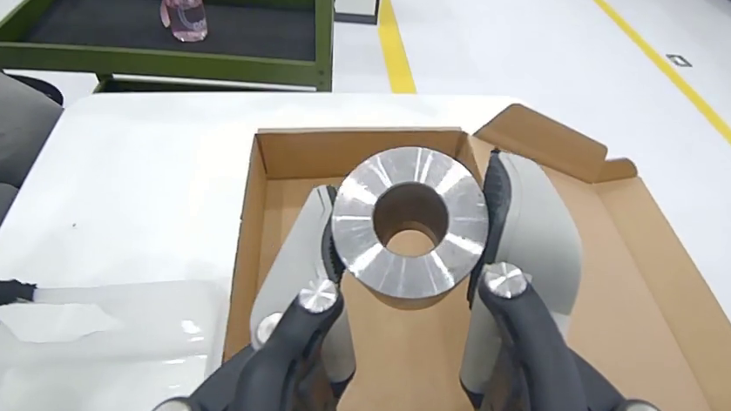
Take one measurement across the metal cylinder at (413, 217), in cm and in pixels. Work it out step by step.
True size ~ 4.0 cm
Edges: (363, 283), (457, 161)
Size in pixels = sqrt((457 - 363)**2 + (283 - 161)**2) = 154 px
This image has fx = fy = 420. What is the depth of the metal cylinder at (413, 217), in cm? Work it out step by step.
Distance = focal length * true size / size in pixels = 420 * 4.0 / 154 = 10.9 cm
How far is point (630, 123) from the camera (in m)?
1.682
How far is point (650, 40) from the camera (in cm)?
226.0
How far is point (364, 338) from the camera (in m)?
0.352
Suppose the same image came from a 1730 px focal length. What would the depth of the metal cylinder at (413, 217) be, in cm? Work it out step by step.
Distance = focal length * true size / size in pixels = 1730 * 4.0 / 154 = 44.9 cm
